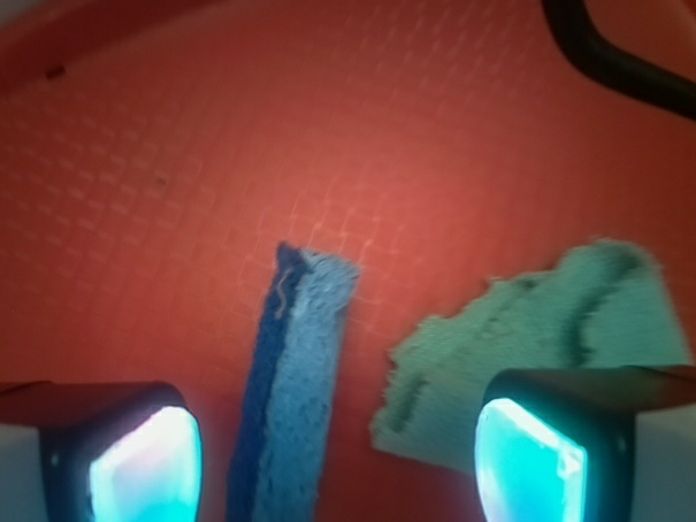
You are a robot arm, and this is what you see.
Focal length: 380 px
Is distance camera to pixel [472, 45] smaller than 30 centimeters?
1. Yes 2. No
1

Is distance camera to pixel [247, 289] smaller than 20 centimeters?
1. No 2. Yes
2

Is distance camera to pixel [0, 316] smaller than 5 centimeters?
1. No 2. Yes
1

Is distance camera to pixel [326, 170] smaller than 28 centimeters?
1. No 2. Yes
2

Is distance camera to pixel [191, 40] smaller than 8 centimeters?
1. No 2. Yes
1

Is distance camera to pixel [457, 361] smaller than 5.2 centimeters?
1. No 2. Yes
1

